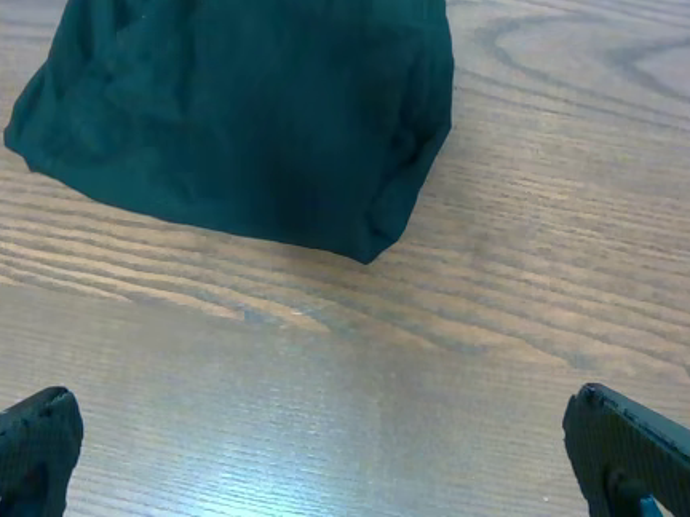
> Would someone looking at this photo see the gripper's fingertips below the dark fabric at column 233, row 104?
Yes.
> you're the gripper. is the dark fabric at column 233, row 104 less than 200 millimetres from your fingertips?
No.
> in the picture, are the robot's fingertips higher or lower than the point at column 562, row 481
Higher.
